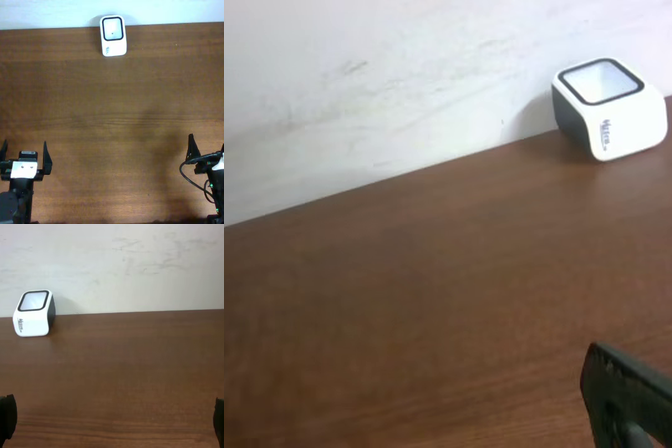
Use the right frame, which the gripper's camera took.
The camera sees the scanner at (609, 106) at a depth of 49.3 cm.
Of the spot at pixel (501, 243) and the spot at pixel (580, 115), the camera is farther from the spot at pixel (580, 115).
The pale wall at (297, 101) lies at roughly 55.6 cm from the camera.
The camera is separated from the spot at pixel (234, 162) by 58.5 cm.
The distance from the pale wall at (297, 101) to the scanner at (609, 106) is 40.4 cm.
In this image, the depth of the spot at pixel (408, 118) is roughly 59.4 cm.
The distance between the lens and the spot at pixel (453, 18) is 53.5 cm.
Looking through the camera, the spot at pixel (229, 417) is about 30.1 cm away.
